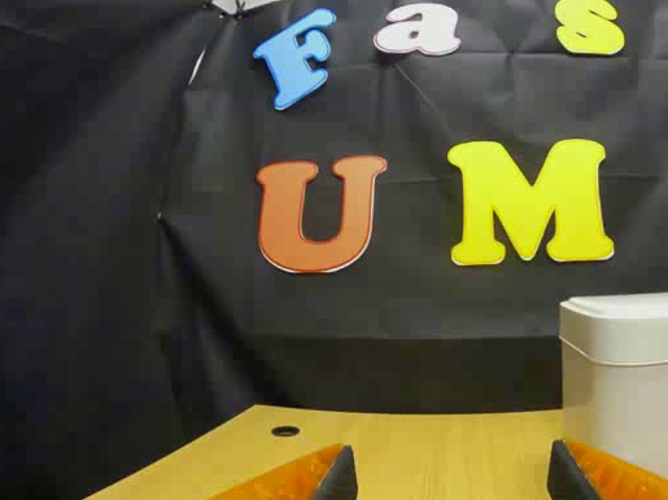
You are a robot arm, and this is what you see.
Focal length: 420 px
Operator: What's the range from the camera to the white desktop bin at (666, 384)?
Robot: It's 22.6 cm away.
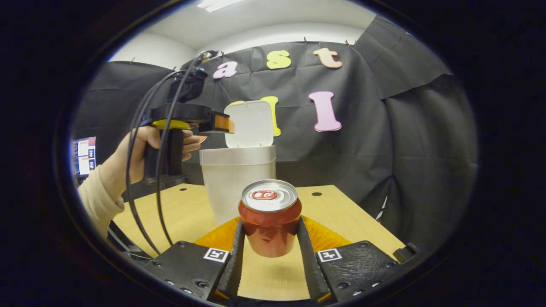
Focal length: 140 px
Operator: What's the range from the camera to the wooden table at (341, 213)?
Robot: It's 42.9 cm away.
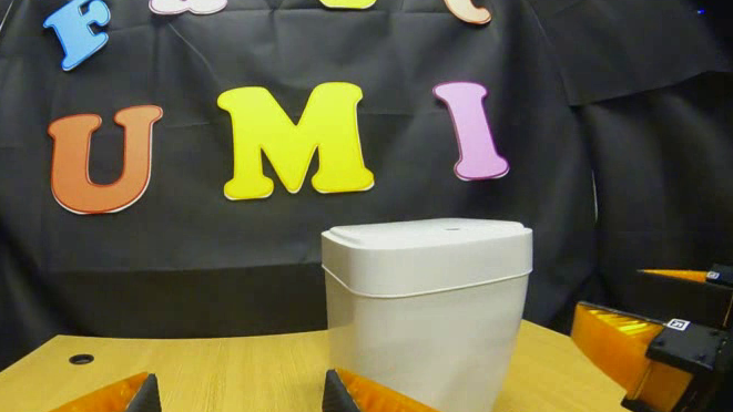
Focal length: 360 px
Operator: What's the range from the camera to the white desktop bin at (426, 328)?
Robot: It's 27.1 cm away.
